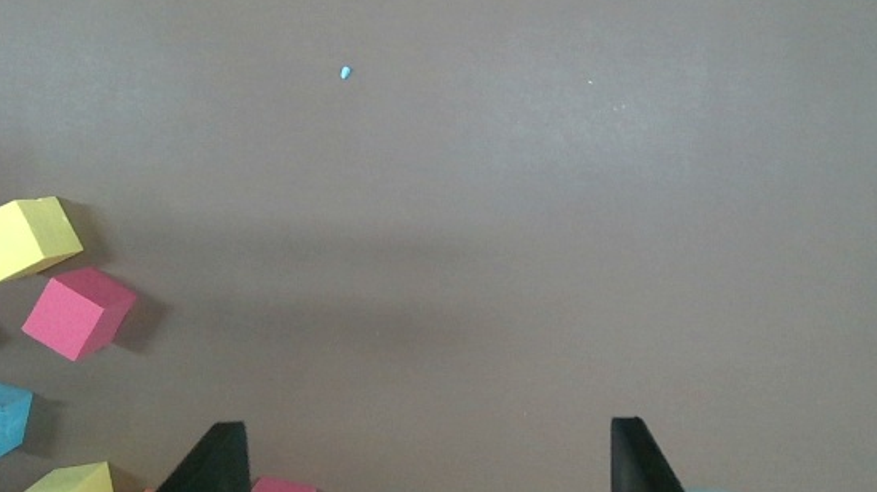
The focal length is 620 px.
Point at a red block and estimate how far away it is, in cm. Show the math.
Location: (79, 312)
Edge pixels: (57, 350), (103, 273)
Size in the image = sqrt((103 - 57)^2 + (350 - 273)^2) = 90 px
Actual size ≈ 8.4 cm
Depth = focal length * actual size / size in the image = 620 * 8.4 / 90 = 57.9 cm
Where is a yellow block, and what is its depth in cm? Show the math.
Location: (26, 235)
Edge pixels: (6, 203), (38, 270)
Size in the image = sqrt((38 - 6)^2 + (270 - 203)^2) = 74 px
Actual size ≈ 6.9 cm
Depth = focal length * actual size / size in the image = 620 * 6.9 / 74 = 57.8 cm
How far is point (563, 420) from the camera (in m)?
0.637
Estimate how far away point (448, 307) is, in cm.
63.2
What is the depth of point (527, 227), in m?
0.625
